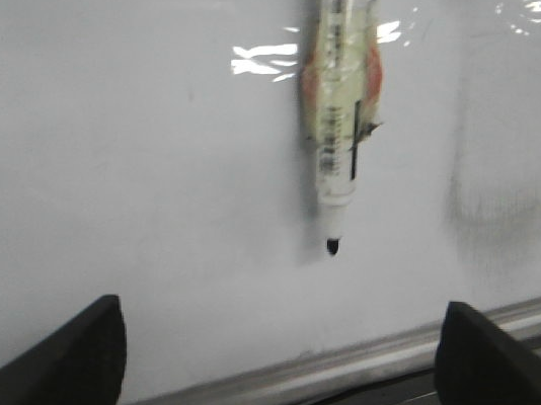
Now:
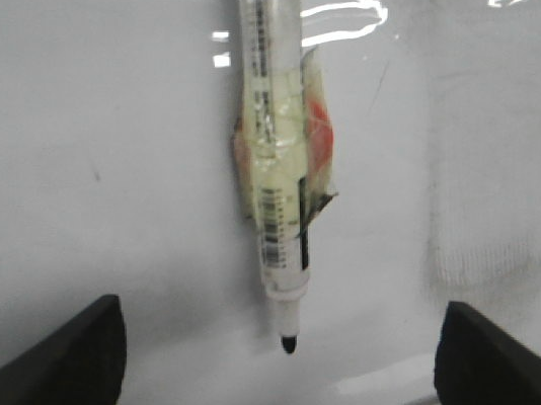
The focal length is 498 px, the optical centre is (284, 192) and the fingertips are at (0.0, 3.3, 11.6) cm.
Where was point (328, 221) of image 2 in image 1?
[370, 154]
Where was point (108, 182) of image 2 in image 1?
[199, 102]
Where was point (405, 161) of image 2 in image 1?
[438, 105]
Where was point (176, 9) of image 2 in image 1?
out of view
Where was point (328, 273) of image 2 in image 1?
[368, 198]
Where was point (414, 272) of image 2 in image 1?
[438, 205]
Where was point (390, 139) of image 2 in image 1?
[427, 85]
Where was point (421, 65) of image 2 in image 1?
[458, 24]
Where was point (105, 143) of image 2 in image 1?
[200, 70]
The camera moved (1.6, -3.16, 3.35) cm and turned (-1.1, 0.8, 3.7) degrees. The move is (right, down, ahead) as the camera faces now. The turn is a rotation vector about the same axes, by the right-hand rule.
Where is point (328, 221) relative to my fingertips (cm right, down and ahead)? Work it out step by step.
Match in image 1: (370, 154)
Lens distortion: small
With the camera's turn undone = (370, 154) rotated by (1.1, -0.8, -3.7) degrees = (360, 139)
Shift in y = 139 − 221 = -82 px
Pixels from centre = 139 − 192 = -53 px
Depth = (focal length × move down − pixels from centre × move ahead) / shift = (498 × (-3.16) − (-53) × 3.35) / (-82) = (-1573.68 − (-177.55)) / (-82) = -1396.13 / (-82) = 17.0 cm
Right of the camera = (x − centre x) × depth / focal length = (328 − 284) × 17.0 / 498 = 1.5 cm
Down from the camera = (y − centre y) × depth / focal length = (221 − 192) × 17.0 / 498 = 1.0 cm
From the fingertips = (right, down, depth) − fingertips = (1.5, 1.0, 17.0) − (0.0, 3.3, 11.6) = (1.5, -2.3, 5.4) cm
Between the fingers? no
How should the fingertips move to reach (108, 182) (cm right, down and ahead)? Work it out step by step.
Match in image 1: (199, 102)
Lens distortion: small
With the camera's turn undone = (199, 102) rotated by (1.1, -0.8, -3.7) degrees = (186, 98)
Shift in y = 98 − 182 = -84 px
Pixels from centre = 98 − 192 = -94 px
Depth = (focal length × move down − pixels from centre × move ahead) / shift = (498 × (-3.16) − (-94) × 3.35) / (-84) = (-1573.68 − (-314.9)) / (-84) = -1258.78 / (-84) = 15.0 cm
Right of the camera = (x − centre x) × depth / focal length = (108 − 284) × 15.0 / 498 = -5.3 cm
Down from the camera = (y − centre y) × depth / focal length = (182 − 192) × 15.0 / 498 = -0.3 cm
From the fingertips = (right, down, depth) − fingertips = (-5.3, -0.3, 15.0) − (0.0, 3.3, 11.6) = (-5.3, -3.6, 3.4) cm
Between the fingers? no
